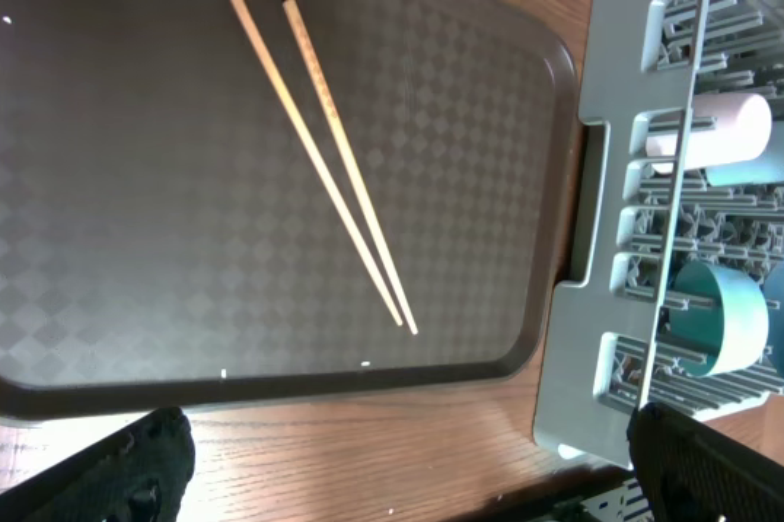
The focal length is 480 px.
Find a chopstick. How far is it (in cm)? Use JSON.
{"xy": [360, 190], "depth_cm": 33.0}
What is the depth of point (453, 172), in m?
0.371
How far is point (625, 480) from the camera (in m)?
0.537
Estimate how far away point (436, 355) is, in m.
0.385
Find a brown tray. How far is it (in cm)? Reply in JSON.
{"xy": [149, 264], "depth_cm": 26.5}
